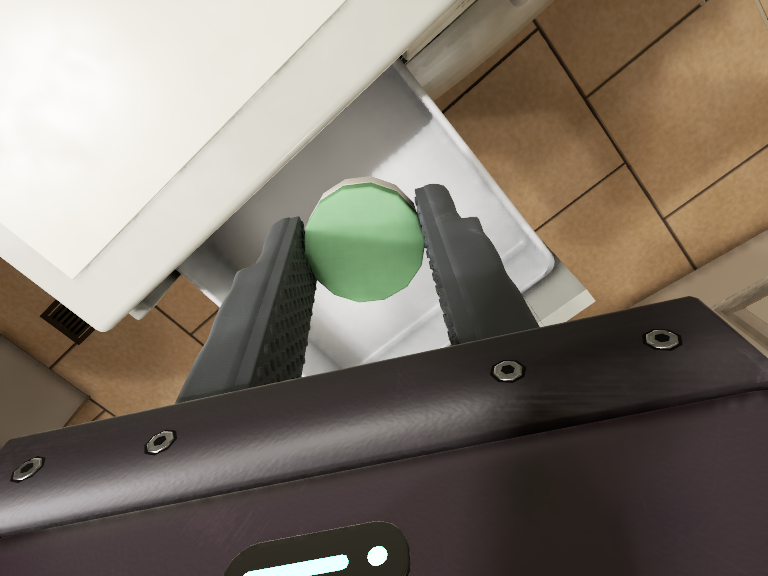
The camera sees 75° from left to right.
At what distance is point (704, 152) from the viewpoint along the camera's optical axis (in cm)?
106.6

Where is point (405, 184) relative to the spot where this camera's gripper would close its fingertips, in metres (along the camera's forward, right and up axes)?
(0.147, 0.021, 0.048)

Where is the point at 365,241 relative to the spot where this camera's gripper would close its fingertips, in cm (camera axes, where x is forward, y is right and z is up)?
(-1.4, 0.1, -0.5)

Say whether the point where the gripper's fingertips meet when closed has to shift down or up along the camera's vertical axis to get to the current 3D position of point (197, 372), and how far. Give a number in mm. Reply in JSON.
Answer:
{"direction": "down", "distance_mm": 38}

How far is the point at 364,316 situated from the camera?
0.372m

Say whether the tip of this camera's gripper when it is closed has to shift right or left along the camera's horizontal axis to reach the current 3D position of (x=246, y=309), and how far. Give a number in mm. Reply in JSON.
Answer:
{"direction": "left", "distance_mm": 27}

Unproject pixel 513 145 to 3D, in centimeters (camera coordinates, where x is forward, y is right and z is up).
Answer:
(104.8, 27.0, 29.7)

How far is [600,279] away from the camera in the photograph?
1.186 meters

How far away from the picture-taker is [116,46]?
193 millimetres

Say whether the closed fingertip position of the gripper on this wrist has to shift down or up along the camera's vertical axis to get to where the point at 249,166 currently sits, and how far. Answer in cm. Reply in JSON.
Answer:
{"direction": "up", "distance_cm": 3.2}

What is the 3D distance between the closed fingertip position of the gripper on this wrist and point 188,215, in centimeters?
9.0

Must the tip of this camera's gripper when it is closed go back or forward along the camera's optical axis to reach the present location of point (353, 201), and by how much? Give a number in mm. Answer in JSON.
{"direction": "back", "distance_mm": 19}

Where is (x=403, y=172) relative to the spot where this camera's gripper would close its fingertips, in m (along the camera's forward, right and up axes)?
(0.143, 0.020, 0.055)

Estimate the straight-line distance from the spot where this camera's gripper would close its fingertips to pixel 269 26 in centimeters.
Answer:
8.8

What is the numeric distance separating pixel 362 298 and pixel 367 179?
1.64 inches

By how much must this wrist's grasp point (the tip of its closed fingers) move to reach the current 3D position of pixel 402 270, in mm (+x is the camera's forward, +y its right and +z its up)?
(-9, 14, -14)

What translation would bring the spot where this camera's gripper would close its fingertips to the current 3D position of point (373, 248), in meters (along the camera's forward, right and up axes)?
(-0.013, 0.004, -0.007)

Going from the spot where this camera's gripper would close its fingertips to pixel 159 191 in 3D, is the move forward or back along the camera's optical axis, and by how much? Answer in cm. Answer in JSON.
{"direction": "forward", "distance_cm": 3.4}

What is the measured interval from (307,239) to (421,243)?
3.9 centimetres

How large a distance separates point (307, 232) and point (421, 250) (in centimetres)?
3.9
